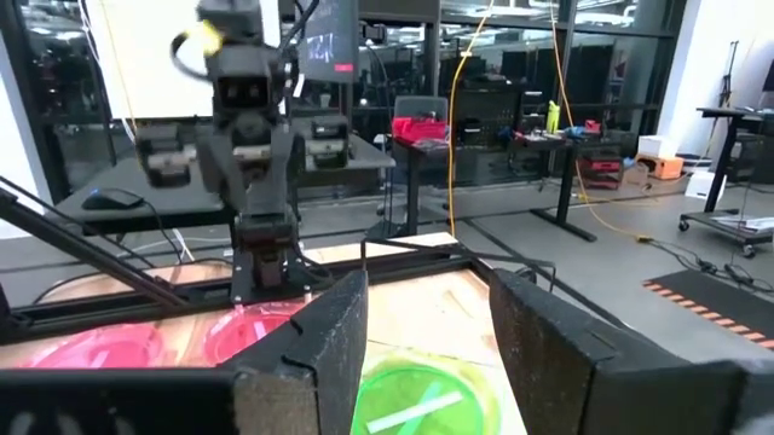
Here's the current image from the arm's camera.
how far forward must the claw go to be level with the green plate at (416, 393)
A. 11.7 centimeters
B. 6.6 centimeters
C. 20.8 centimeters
C.
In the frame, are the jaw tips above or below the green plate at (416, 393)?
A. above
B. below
A.
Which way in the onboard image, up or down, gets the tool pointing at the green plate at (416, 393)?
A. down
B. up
A.
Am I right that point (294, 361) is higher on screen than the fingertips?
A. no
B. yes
A.
